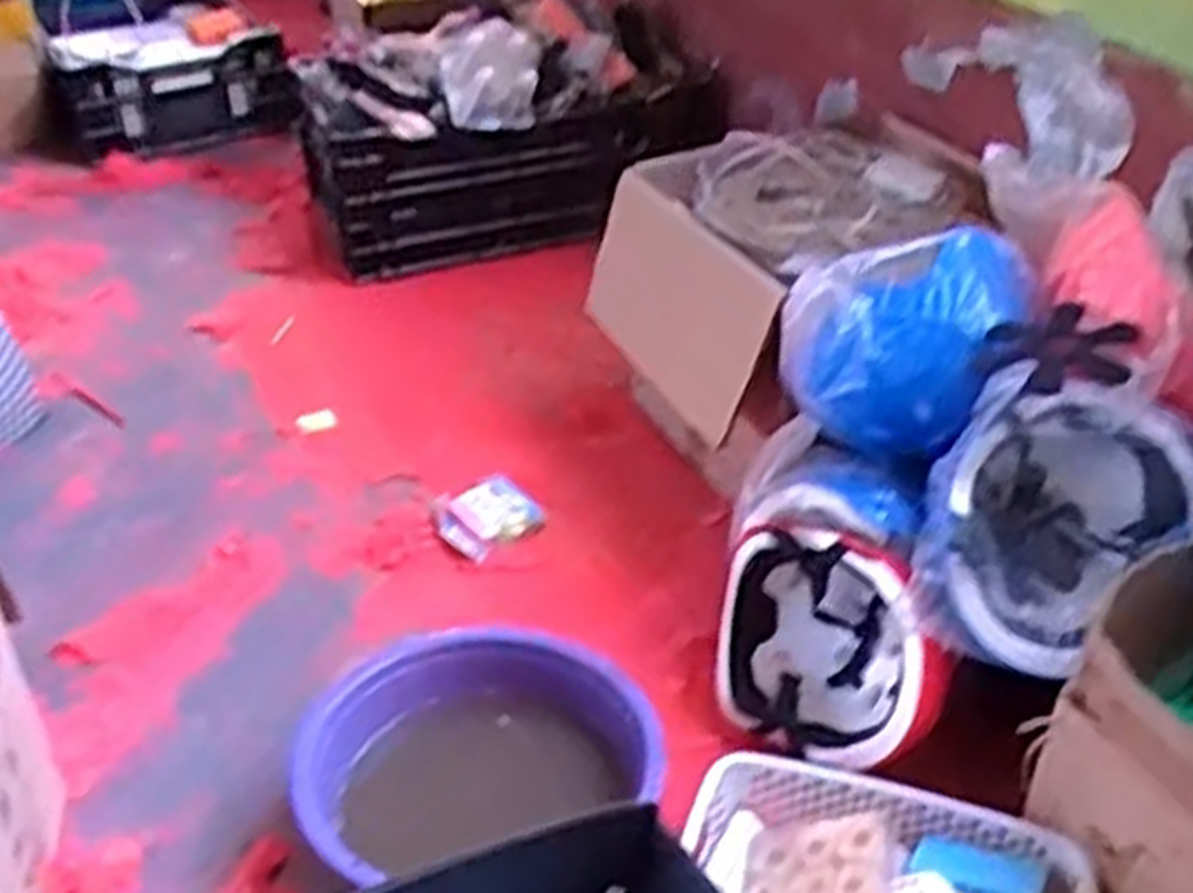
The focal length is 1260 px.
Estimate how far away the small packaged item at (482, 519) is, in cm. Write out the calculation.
Edge pixels: (443, 541), (528, 494)
Real span ≈ 11.2 cm
Span in pixels = √((528 − 443)² + (541 − 494)²) = 97 px
Distance from the camera = focal length × real span / span in pixels = 1260 × 11.2 / 97 = 145.5 cm
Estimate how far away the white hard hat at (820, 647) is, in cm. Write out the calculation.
Edge pixels: (834, 532), (834, 766)
Real span ≈ 21.3 cm
Span in pixels = 766 − 532 = 234 px
Distance from the camera = focal length × real span / span in pixels = 1260 × 21.3 / 234 = 114.7 cm
